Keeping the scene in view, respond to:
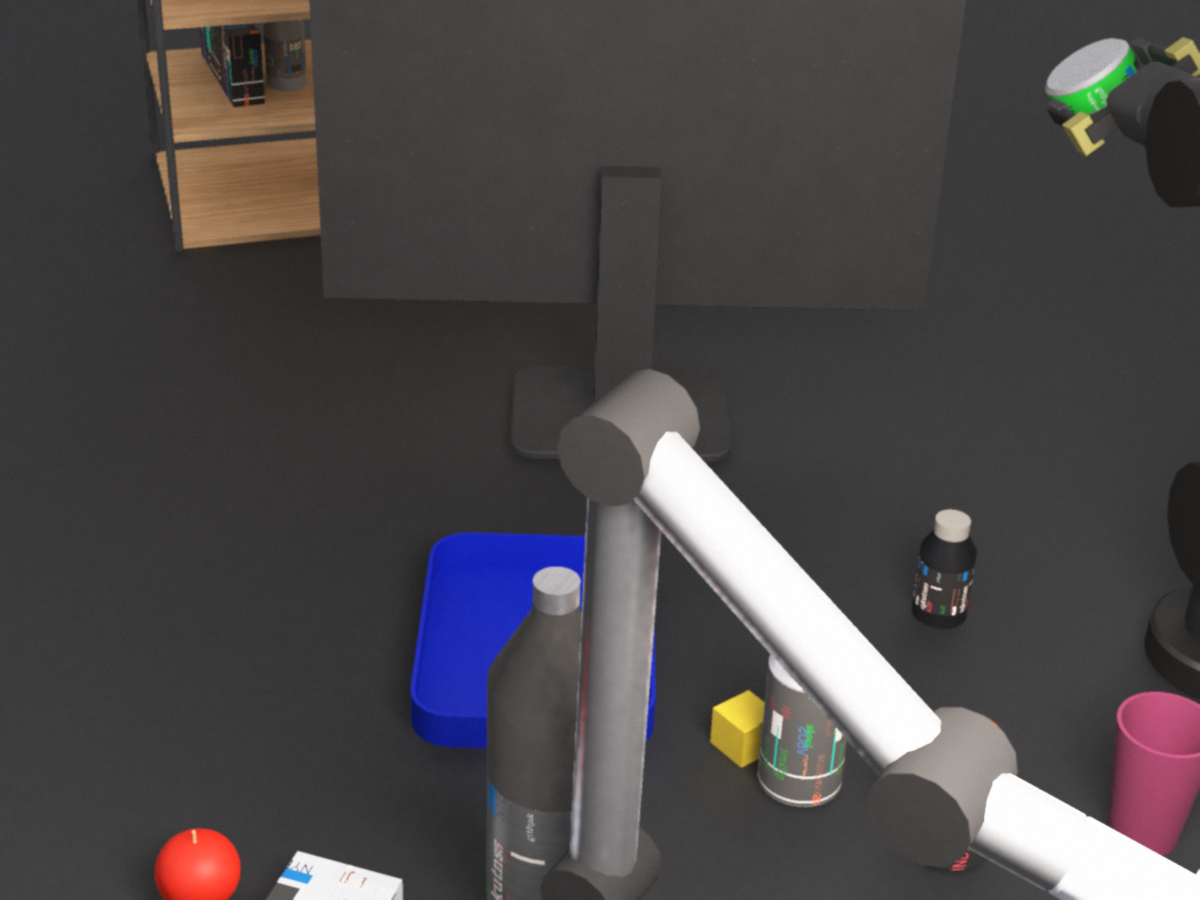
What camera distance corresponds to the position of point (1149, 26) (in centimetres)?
303.4

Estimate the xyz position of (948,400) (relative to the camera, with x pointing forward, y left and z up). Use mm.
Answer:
(2067, -364, 52)

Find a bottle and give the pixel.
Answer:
(945, 572)

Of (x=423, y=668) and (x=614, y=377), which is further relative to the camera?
(x=614, y=377)

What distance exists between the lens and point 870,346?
2.159 meters

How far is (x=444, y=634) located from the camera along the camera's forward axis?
1.702 metres

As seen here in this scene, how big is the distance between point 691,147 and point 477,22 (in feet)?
0.760

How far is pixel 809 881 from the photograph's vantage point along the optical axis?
4.823ft

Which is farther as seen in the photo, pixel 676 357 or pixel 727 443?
pixel 676 357

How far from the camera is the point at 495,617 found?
67.89 inches

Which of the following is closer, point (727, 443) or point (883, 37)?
point (883, 37)

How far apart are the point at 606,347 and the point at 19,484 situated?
57.6 cm

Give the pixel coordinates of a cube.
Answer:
(739, 728)

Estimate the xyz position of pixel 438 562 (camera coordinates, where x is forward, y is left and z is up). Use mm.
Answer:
(1774, 145, -101)

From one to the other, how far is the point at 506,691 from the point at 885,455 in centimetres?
79.7

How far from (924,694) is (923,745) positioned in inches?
26.87

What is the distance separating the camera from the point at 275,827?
1.501 metres

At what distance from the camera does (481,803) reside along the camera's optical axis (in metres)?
1.530

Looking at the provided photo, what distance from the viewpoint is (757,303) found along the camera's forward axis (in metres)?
1.946
